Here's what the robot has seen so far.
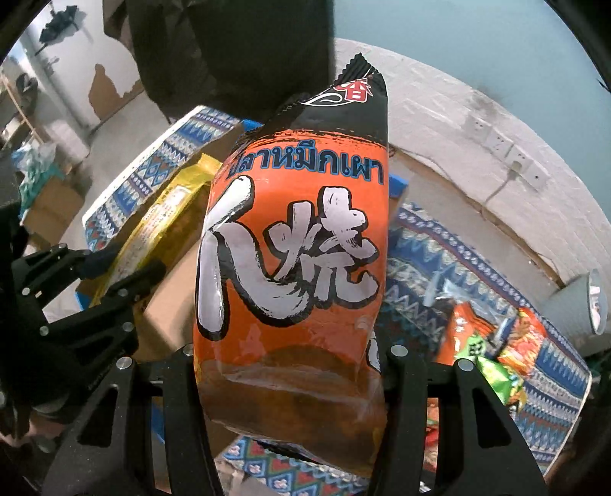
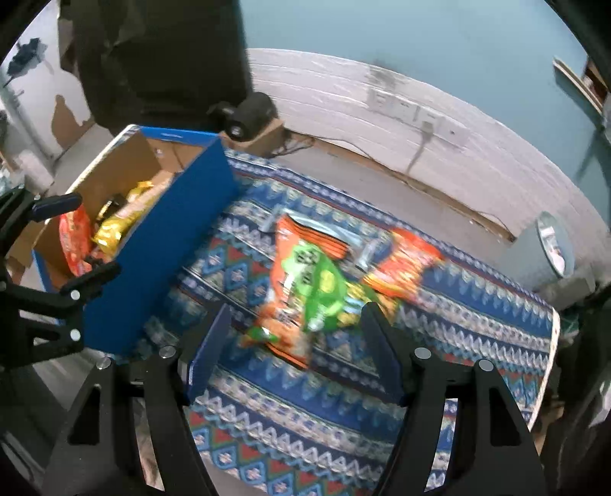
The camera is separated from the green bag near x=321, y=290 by 22.8 centimeters.
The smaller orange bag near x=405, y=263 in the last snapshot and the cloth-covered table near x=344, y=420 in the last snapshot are 19.7 centimeters apart.
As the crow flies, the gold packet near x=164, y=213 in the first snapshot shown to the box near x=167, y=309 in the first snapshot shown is 17.4 centimeters.
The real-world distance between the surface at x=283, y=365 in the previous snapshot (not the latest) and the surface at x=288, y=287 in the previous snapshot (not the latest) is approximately 2.3 centimeters.
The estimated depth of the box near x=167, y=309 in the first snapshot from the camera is 27.4 centimeters.
